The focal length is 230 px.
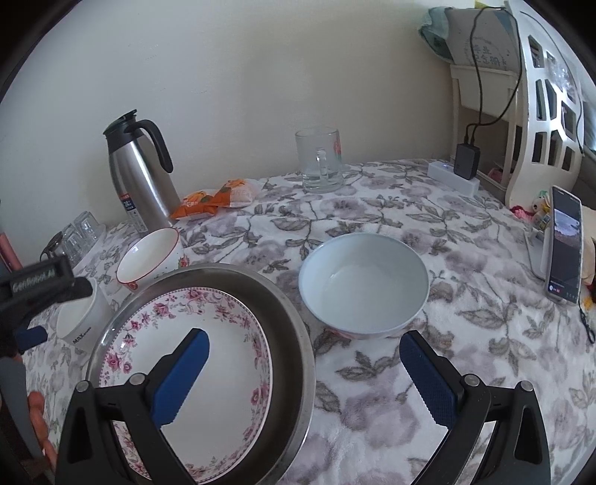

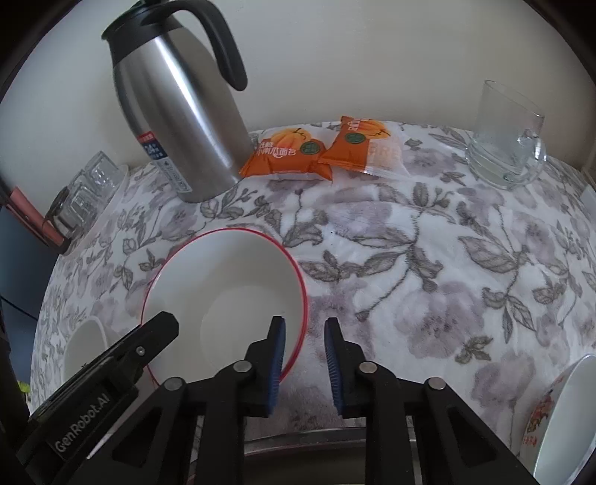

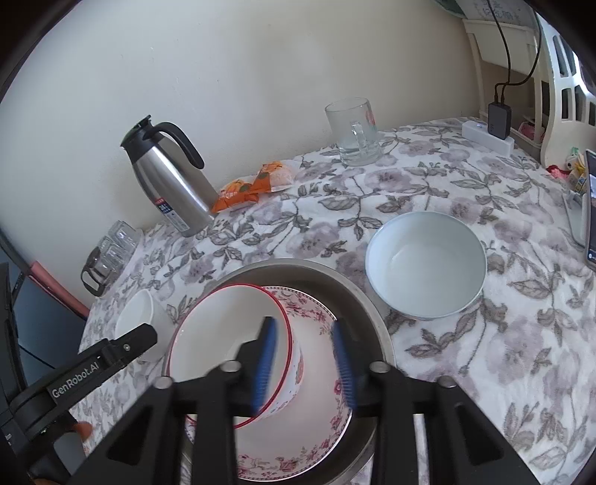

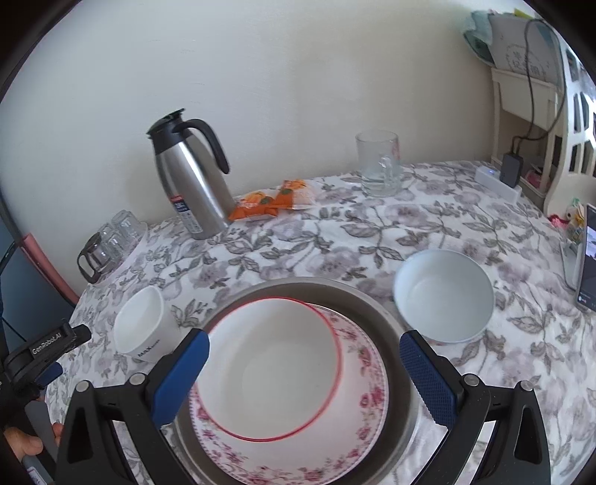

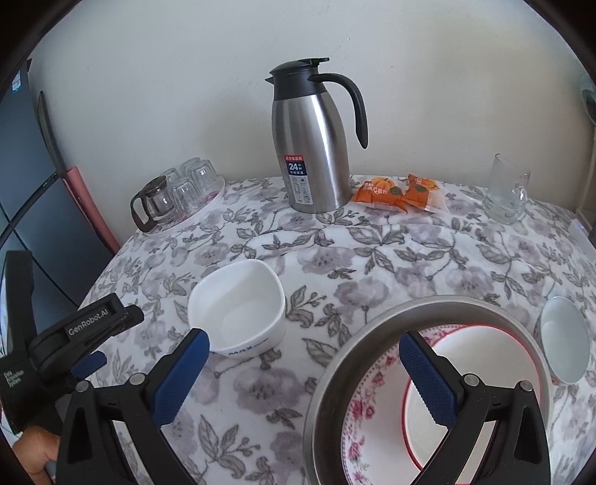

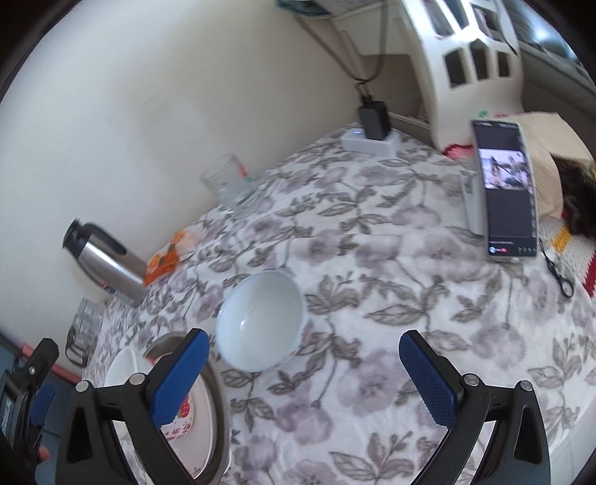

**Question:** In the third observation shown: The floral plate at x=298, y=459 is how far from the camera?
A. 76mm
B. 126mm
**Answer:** B.

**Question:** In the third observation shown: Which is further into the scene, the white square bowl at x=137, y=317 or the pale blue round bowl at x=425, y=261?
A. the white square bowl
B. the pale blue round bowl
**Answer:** A.

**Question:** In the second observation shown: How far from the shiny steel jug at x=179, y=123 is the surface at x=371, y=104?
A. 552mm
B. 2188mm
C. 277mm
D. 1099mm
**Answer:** C.

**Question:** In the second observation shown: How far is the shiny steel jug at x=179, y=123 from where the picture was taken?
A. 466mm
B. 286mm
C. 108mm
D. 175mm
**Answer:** D.

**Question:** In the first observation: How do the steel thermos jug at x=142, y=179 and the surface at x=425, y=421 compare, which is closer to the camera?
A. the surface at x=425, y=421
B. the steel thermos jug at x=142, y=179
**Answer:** A.

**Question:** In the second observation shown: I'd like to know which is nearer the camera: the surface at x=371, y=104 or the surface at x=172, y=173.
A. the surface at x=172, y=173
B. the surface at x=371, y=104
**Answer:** A.

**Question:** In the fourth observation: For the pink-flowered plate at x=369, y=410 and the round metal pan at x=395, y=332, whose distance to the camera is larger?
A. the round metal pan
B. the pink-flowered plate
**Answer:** A.

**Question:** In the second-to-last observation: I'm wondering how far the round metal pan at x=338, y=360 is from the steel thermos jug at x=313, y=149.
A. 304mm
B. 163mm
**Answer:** A.

